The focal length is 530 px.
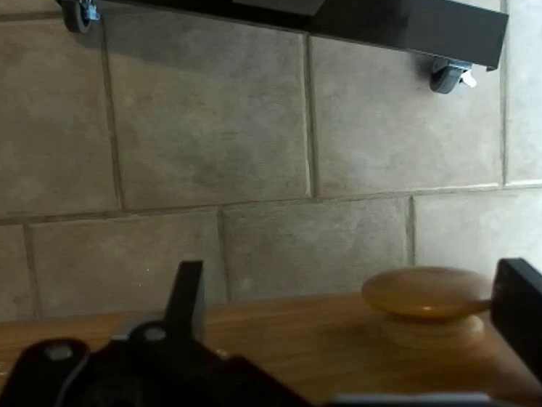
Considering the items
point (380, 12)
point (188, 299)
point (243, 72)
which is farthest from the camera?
point (243, 72)

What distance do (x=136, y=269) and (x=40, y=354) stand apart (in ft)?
2.509

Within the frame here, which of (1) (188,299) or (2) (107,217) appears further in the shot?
(2) (107,217)

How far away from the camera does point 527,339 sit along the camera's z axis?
5.63 inches

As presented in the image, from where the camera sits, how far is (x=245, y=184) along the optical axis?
2.712ft

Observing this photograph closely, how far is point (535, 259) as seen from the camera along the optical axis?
87.7 centimetres

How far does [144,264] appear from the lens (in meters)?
0.844

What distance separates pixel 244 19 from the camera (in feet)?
2.230

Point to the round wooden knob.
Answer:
(426, 291)

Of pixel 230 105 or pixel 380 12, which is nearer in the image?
pixel 380 12

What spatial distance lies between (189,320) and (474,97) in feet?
2.593

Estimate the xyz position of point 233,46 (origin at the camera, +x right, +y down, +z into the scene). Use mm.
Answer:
(-56, -233, 794)

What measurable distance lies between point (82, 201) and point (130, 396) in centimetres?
76.3

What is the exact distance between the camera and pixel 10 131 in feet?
2.692

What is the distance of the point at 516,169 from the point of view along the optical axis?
0.844m

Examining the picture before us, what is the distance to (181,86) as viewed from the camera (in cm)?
80.4

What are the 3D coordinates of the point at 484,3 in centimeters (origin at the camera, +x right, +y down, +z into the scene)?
(31.6, -29.7, 80.8)

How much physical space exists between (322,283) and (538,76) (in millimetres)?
455
